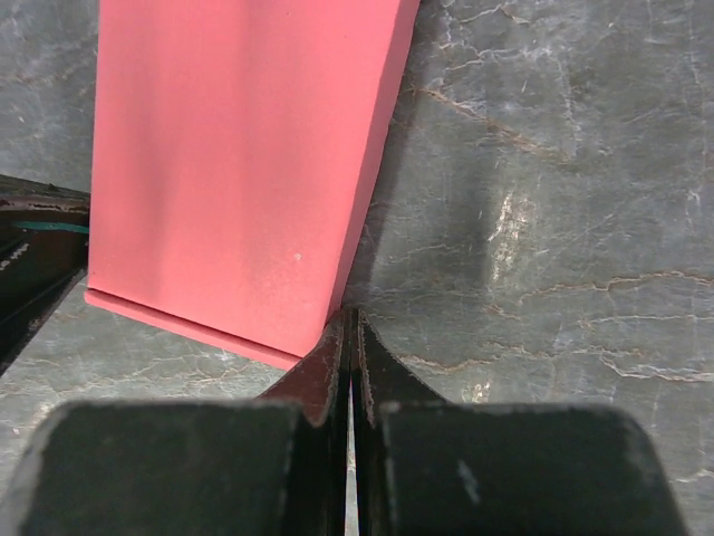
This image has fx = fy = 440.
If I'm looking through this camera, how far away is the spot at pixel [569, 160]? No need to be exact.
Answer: It's about 127 mm away.
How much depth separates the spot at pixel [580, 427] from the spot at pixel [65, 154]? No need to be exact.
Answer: 126 mm farther.
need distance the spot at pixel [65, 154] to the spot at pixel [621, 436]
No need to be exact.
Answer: Close to 187 mm.
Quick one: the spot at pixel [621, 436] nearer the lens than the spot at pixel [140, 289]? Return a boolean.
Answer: True
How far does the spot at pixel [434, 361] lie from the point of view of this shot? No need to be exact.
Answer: The camera is 151 mm from the spot at pixel [434, 361].
